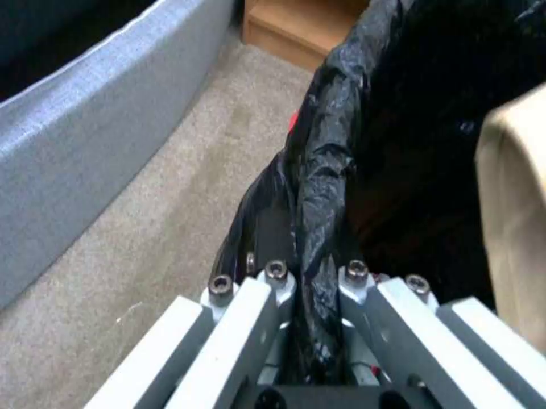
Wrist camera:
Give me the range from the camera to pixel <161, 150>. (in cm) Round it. About 55 cm
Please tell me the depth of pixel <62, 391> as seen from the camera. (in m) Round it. About 0.35 m
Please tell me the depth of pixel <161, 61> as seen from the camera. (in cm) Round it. About 44 cm
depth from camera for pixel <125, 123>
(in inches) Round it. About 17 in
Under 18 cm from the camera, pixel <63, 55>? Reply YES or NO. NO
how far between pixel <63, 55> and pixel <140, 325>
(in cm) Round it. About 28 cm
